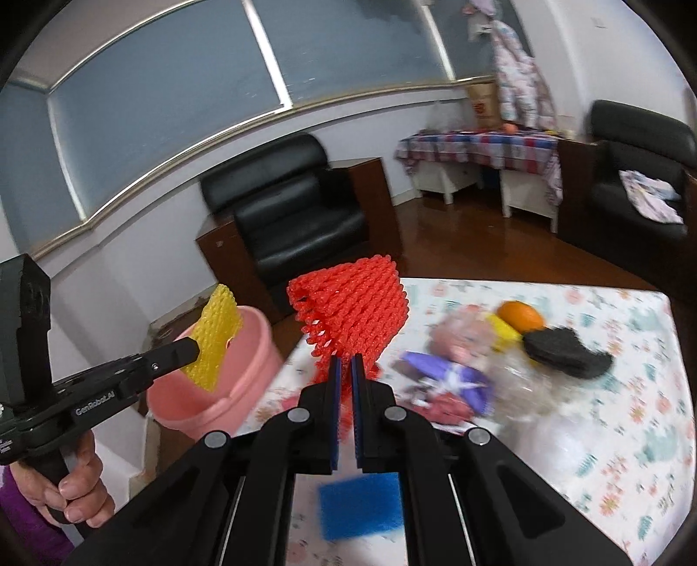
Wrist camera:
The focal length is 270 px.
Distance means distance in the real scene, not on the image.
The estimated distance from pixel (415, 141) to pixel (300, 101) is 87 centimeters.
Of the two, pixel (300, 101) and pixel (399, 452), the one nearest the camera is pixel (399, 452).
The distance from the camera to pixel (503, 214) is 146 centimeters.
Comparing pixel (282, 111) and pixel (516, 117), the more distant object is pixel (282, 111).
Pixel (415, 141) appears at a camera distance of 170 centimeters.
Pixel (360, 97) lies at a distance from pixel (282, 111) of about 57 centimeters.
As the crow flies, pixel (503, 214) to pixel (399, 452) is 180 centimeters.
